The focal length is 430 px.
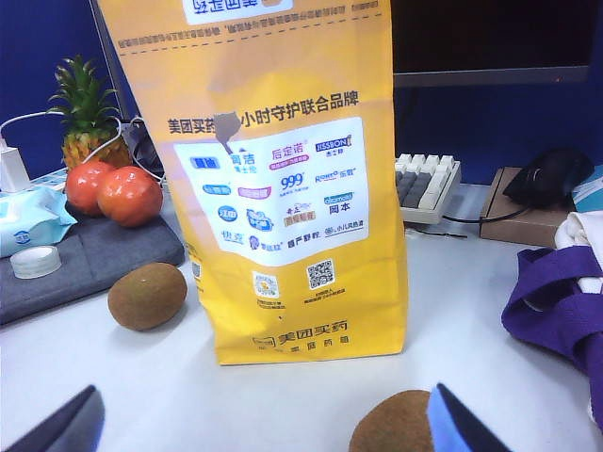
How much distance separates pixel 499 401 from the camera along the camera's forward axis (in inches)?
11.92

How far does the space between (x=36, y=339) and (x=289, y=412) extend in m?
0.27

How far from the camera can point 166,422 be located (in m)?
0.31

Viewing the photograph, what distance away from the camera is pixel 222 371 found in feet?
1.16

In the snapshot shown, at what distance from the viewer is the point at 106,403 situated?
333 millimetres

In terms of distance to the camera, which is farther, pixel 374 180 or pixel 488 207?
pixel 488 207

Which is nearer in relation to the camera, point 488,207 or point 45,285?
point 45,285

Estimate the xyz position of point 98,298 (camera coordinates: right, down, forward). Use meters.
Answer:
(-0.226, 0.080, 0.468)

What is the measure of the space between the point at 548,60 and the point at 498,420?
35.7 cm

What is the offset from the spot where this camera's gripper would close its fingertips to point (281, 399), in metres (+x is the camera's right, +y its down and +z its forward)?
(-0.010, 0.094, 0.225)

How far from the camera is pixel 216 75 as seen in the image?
224 mm

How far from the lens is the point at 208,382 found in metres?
0.34

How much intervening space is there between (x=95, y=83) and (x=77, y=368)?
47.5 cm

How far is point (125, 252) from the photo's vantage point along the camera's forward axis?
19.98 inches

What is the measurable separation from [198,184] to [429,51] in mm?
337

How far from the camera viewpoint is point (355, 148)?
10.12 inches

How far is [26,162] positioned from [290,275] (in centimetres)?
70.7

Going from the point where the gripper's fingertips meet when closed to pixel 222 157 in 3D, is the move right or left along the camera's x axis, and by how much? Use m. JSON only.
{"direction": "left", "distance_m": 0.040}

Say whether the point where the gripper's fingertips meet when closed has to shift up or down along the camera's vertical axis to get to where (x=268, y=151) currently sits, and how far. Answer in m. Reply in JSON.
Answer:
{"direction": "up", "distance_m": 0.079}

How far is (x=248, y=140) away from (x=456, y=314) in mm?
259

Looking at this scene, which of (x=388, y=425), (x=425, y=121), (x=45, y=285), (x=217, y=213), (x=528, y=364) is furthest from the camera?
(x=425, y=121)

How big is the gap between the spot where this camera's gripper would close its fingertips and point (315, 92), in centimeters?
17.9

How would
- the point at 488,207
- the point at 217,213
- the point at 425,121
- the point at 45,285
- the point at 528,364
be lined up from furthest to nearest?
the point at 425,121 → the point at 488,207 → the point at 45,285 → the point at 528,364 → the point at 217,213

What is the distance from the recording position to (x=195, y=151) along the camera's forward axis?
25.4cm

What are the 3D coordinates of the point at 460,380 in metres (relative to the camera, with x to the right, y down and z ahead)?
(0.115, 0.117, 0.322)

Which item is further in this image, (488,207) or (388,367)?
(488,207)

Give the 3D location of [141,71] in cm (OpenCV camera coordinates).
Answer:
(-9.0, -8.4, 23.5)
